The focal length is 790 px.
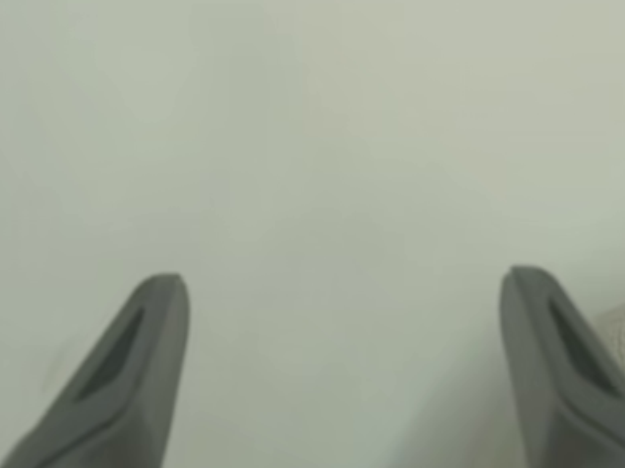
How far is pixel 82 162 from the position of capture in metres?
0.393

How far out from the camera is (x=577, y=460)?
8.2 centimetres

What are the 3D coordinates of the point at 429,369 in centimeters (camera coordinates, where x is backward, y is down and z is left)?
(-44.5, 7.6, -6.6)

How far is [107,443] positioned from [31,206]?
0.353m

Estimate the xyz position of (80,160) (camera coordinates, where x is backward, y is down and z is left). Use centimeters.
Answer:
(-39.3, -3.6, 11.4)

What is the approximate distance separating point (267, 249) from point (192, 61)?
10.4 centimetres

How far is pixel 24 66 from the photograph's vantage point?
0.369 metres

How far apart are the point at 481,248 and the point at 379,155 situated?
0.236 ft

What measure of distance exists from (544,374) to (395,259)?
0.317 meters

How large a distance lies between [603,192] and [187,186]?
0.651 ft

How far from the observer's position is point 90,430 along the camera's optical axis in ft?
0.267

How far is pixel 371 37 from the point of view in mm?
348

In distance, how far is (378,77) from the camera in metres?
0.357

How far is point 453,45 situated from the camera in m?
0.346

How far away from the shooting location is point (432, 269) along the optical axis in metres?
0.408

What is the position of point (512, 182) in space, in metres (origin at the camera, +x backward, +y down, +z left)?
(-0.378, -0.024, -0.094)

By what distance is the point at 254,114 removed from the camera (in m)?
0.371

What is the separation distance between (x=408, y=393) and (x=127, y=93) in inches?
8.95
